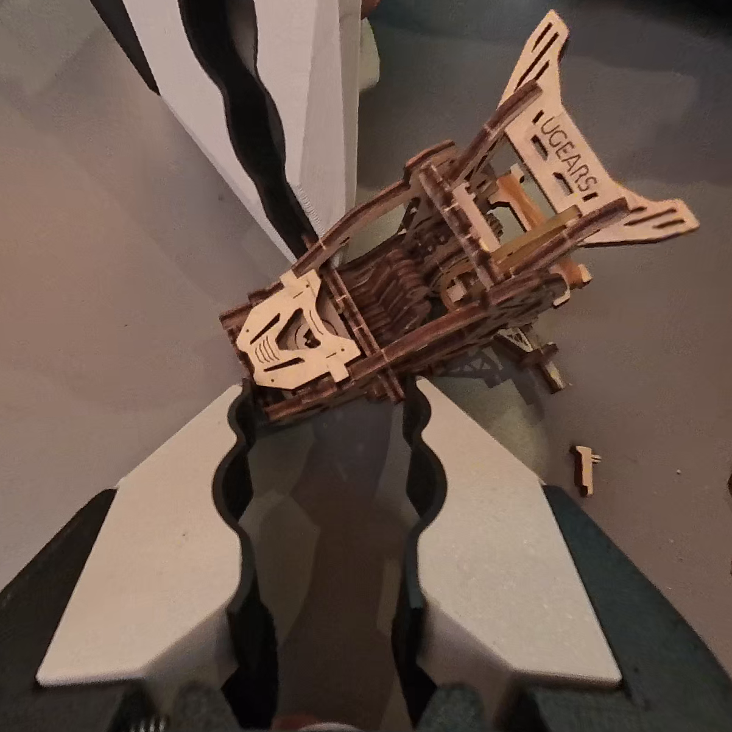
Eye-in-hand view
**Say the depth of the spot at pixel column 178, row 278. Answer in a sentence.**
The spot at pixel column 178, row 278 appears at a camera distance of 16.4 cm.

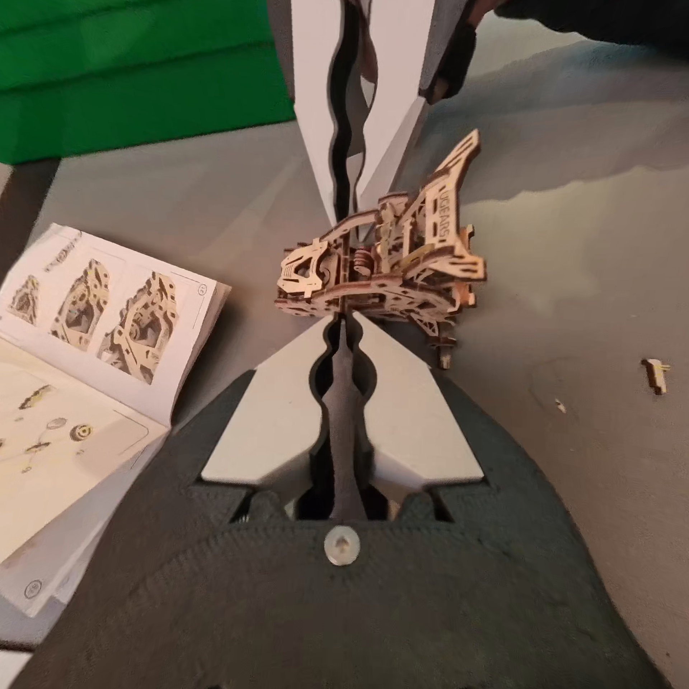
**Say the depth of the spot at pixel column 191, row 495. Answer in a sentence.**
The spot at pixel column 191, row 495 appears at a camera distance of 6.0 cm.

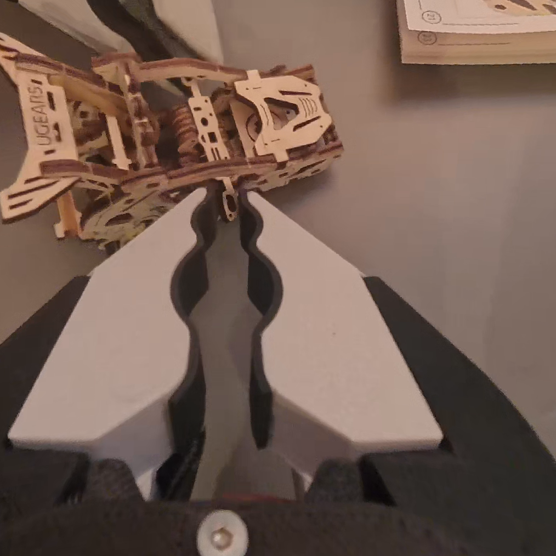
**Say the depth of the spot at pixel column 483, row 312. Answer in a sentence.**
The spot at pixel column 483, row 312 appears at a camera distance of 16.1 cm.

